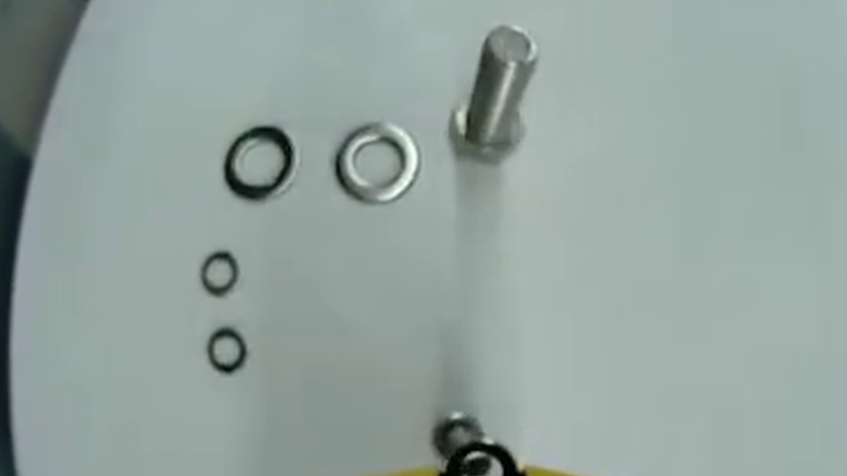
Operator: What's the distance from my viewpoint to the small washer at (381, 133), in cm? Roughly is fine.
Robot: Its depth is about 21 centimetres.
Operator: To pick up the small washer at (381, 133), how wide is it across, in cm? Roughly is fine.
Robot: Approximately 3 centimetres.
